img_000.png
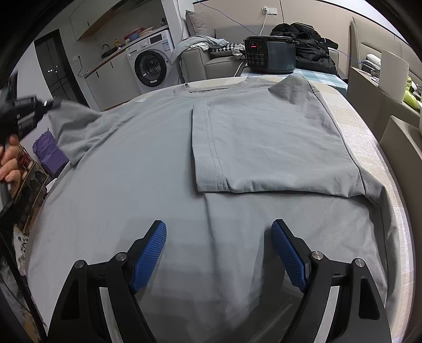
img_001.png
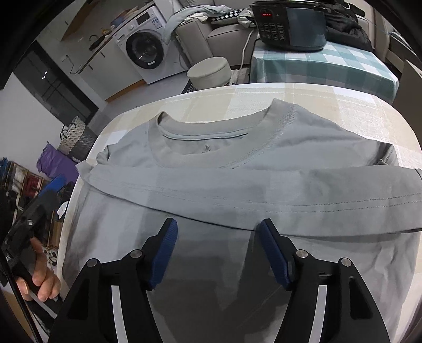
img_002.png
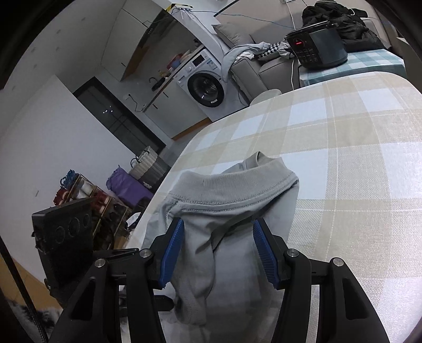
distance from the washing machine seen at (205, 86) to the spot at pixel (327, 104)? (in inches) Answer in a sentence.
From the washing machine seen at (205, 86) to the spot at pixel (327, 104) it is 76.6 inches.
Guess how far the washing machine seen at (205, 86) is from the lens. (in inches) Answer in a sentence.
The distance between the lens and the washing machine seen at (205, 86) is 70.6 inches.
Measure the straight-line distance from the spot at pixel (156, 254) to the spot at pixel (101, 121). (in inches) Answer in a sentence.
The spot at pixel (101, 121) lies at a distance from the spot at pixel (156, 254) of about 127.6 inches.
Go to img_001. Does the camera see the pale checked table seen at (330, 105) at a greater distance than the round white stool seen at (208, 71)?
No.
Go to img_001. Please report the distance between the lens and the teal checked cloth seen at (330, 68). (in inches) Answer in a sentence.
Along the camera's viewing axis, the teal checked cloth seen at (330, 68) is 14.5 inches out.
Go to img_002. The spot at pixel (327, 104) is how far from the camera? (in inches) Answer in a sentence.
Relative to the camera, the spot at pixel (327, 104) sits at a depth of 8.7 inches.
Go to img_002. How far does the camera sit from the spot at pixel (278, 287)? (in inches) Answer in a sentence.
Seen from the camera, the spot at pixel (278, 287) lies at a depth of 2.4 inches.
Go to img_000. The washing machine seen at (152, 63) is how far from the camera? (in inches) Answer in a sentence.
The depth at the washing machine seen at (152, 63) is 57.3 inches.
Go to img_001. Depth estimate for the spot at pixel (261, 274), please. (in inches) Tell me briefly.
The spot at pixel (261, 274) sits 4.2 inches from the camera.
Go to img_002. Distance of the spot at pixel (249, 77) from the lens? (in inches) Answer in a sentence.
Along the camera's viewing axis, the spot at pixel (249, 77) is 49.1 inches out.
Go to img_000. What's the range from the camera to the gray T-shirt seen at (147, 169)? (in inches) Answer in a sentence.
The distance between the lens and the gray T-shirt seen at (147, 169) is 7.4 inches.
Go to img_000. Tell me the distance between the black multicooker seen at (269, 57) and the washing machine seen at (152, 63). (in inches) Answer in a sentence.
The black multicooker seen at (269, 57) and the washing machine seen at (152, 63) are 63.6 inches apart.
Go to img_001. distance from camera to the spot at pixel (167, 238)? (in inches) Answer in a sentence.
The spot at pixel (167, 238) appears at a camera distance of 3.7 inches.
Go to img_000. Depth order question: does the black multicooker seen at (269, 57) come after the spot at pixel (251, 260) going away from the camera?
Yes.
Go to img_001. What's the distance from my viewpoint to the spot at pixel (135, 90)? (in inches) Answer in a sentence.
The image puts the spot at pixel (135, 90) at a depth of 72.8 inches.
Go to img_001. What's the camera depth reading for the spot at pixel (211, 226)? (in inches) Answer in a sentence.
The distance between the lens and the spot at pixel (211, 226) is 5.3 inches.
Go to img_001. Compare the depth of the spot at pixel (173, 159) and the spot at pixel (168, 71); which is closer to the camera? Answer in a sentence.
Of the spot at pixel (173, 159) and the spot at pixel (168, 71), the one in front from the camera's view is the spot at pixel (173, 159).
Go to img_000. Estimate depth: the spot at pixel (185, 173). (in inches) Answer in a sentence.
Seen from the camera, the spot at pixel (185, 173) lies at a depth of 6.9 inches.
